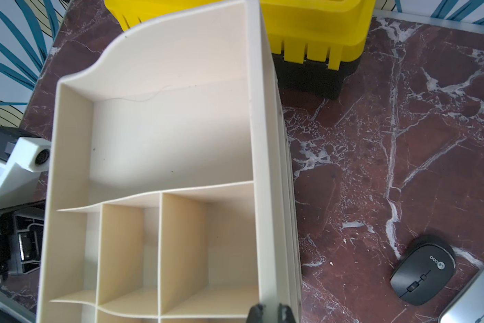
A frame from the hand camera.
**With col = 1 - int(2 * x / width), which index would the silver-grey mouse at pixel x=477, y=308 get, column 1 or column 0?
A: column 1
B: column 0**
B

**If the silver-grey mouse at pixel x=477, y=308 were shoved to the left across the picture, would it head toward the middle or the edge?
A: the edge
B: the middle**
B

